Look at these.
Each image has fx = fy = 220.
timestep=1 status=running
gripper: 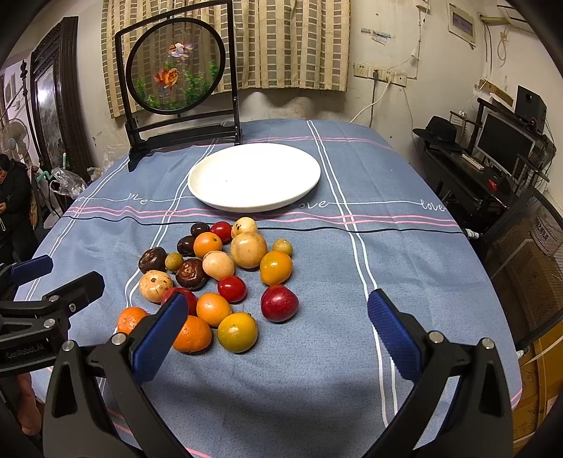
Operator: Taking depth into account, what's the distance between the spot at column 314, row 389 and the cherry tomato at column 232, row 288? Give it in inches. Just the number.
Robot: 5.3
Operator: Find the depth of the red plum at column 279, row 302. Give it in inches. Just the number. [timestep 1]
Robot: 8.0
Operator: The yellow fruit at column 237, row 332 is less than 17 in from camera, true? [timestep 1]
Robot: Yes
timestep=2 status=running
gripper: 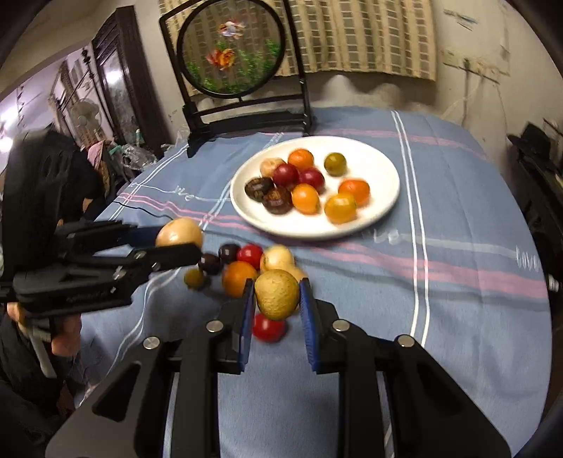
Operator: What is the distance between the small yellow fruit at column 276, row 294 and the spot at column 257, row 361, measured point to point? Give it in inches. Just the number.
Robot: 4.4
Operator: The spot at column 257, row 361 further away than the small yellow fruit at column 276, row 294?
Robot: Yes
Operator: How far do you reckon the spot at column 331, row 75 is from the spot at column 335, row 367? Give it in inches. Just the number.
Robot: 45.5
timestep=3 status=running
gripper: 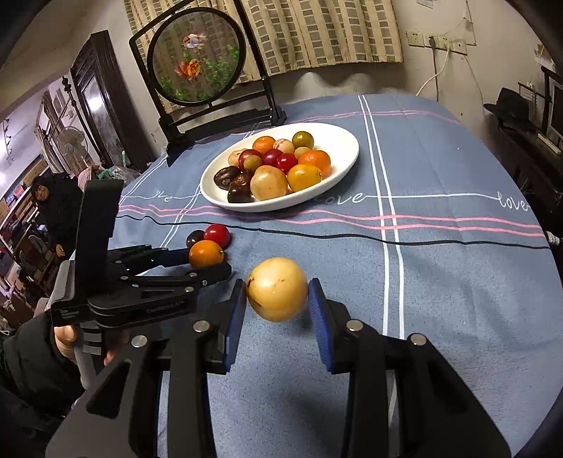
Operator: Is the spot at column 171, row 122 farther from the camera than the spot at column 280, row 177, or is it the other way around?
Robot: spot at column 171, row 122
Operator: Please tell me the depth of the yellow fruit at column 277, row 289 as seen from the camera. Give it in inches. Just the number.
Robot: 4.4
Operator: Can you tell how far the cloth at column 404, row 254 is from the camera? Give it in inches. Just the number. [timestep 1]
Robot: 10.6
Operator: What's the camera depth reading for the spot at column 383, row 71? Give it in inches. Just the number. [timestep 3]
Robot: 29.3
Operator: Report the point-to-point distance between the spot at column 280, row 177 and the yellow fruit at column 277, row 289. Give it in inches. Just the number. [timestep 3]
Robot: 6.6
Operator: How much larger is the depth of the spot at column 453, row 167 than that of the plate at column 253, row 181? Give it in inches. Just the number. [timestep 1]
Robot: 14.8
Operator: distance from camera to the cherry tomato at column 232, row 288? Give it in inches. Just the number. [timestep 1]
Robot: 8.8
